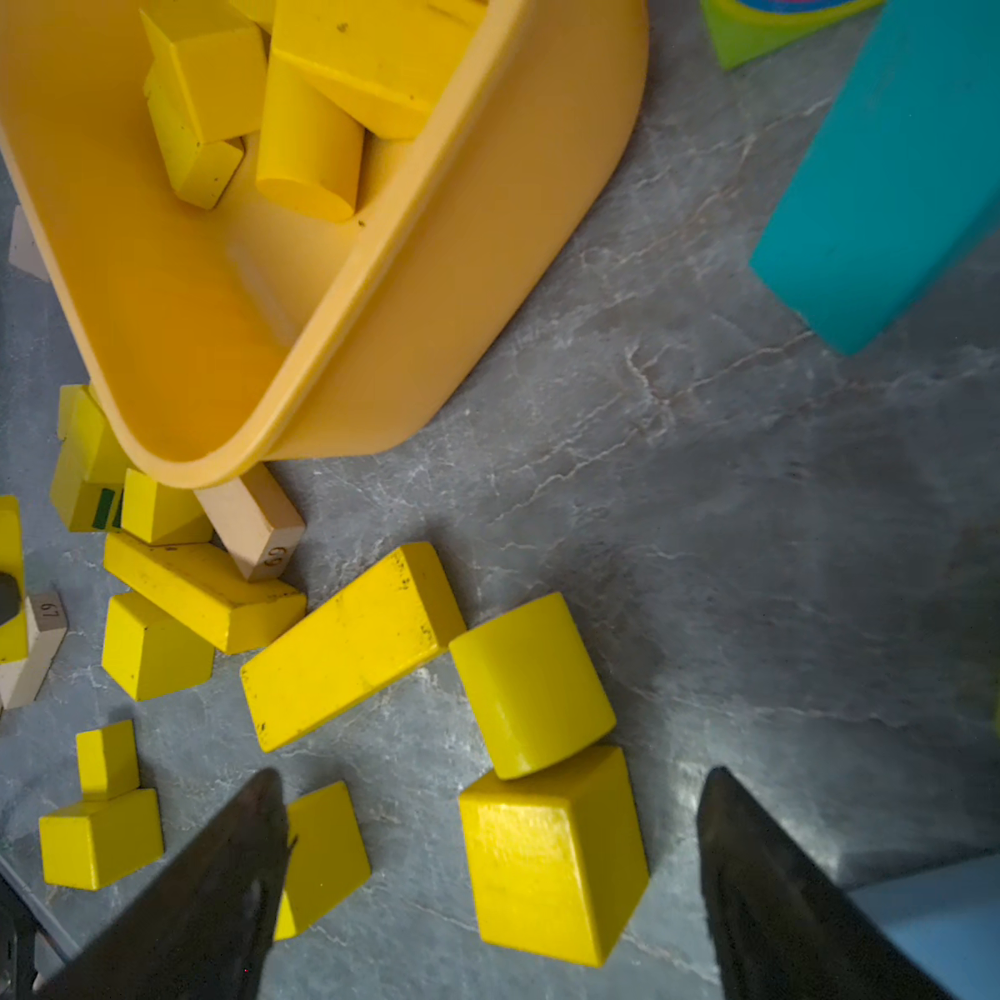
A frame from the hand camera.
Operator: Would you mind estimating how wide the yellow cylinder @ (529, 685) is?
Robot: 1.1 inches.
